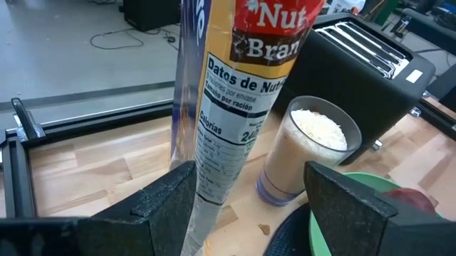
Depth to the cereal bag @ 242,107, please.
3.2 in
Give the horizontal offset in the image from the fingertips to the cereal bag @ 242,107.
Left: 0.2 in
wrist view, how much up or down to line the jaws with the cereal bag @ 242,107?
Up: 1.4 in
